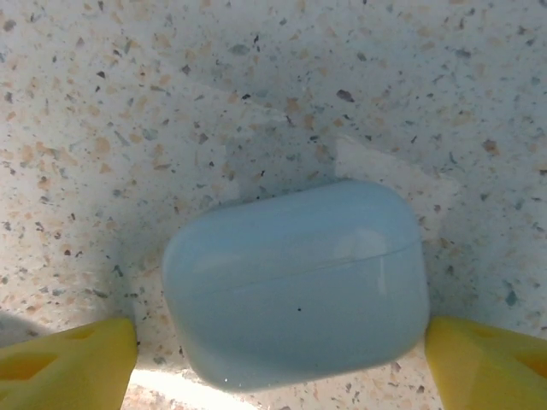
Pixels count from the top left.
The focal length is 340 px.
Before the grasp: does the shut white case fit within a 2 inches grip aperture? True or false?
=> False.
I'd like the distance from the camera to the shut white case. Report lengths in inches. A rough figure will do. Number only.
=> 3
